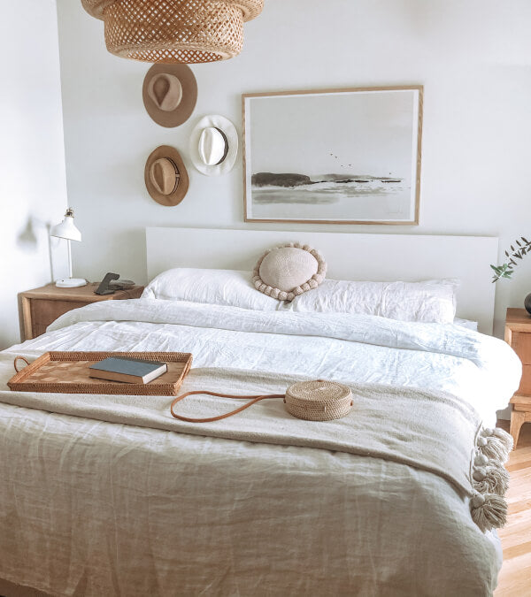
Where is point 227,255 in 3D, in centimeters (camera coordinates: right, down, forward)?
(-22, -25, 365)

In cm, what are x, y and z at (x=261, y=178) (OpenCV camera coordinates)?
(-2, -67, 357)

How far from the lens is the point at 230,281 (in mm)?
3285

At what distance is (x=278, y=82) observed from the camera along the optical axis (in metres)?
3.47

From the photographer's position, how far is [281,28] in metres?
3.41

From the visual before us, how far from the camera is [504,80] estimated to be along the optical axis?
3105 millimetres

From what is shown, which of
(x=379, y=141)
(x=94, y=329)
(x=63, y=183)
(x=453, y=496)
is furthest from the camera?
(x=63, y=183)

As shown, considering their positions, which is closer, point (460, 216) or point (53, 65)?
point (460, 216)

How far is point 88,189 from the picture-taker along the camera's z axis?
156 inches

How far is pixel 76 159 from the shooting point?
3.97 metres

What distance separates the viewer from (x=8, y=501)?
1.66m

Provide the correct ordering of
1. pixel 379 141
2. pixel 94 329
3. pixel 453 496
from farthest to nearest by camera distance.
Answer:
pixel 379 141
pixel 94 329
pixel 453 496

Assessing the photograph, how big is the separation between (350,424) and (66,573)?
80 centimetres

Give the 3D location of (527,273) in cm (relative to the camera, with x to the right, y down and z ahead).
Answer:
(131, -12, 321)

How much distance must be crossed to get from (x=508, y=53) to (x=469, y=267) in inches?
40.7

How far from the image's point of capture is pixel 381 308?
9.78 feet

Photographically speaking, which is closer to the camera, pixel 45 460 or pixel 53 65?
pixel 45 460

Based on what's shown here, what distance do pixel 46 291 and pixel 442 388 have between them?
8.07 ft

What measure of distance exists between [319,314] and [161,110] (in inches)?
65.8

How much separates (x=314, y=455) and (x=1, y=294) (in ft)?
8.54

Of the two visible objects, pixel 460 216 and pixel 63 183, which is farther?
pixel 63 183

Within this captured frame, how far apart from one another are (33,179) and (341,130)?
1.79 metres

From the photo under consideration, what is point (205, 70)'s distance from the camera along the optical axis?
11.8 ft
